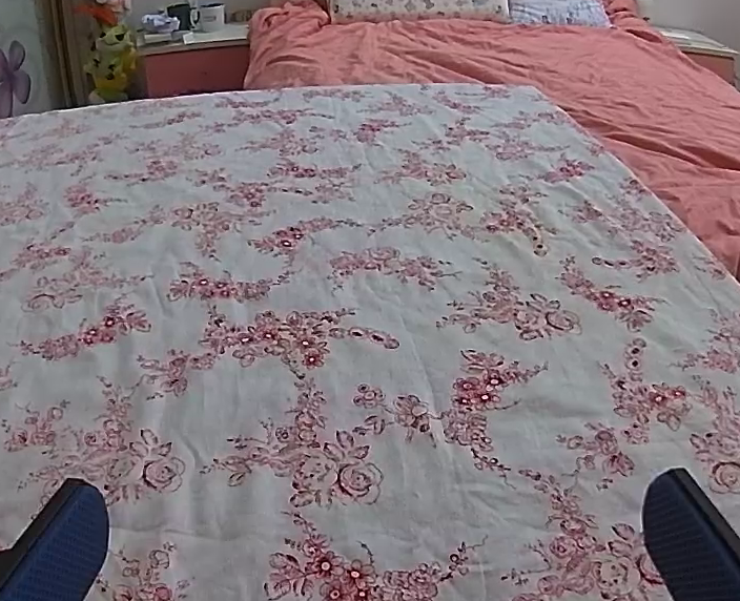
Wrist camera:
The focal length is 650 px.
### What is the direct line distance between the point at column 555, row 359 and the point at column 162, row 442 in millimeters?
Roughly 181mm.

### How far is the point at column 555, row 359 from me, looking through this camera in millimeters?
Roughly 298mm.

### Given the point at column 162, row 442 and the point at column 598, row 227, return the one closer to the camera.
The point at column 162, row 442.

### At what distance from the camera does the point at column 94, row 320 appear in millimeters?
Roughly 320mm.

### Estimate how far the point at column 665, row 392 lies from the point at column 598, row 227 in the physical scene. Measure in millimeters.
Roughly 156mm.

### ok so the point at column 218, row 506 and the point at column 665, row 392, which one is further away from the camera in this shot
The point at column 665, row 392.

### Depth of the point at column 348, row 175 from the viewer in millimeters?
Roughly 464mm.

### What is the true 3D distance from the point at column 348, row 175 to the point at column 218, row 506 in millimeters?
Roughly 293mm.

